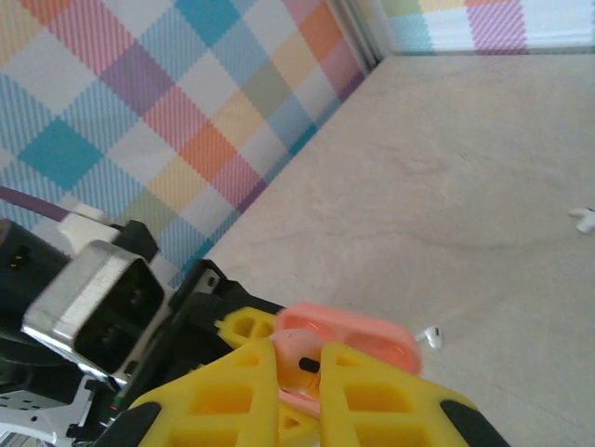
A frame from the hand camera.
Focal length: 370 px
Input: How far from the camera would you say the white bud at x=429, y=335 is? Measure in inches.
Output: 15.1 inches.
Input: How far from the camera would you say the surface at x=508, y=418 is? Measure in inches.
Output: 12.5 inches.
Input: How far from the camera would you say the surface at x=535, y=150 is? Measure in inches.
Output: 18.0 inches.
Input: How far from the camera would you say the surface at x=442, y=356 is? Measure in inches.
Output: 14.8 inches.
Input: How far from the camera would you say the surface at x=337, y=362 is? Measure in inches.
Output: 3.1 inches.
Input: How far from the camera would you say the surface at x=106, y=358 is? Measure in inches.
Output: 5.7 inches.
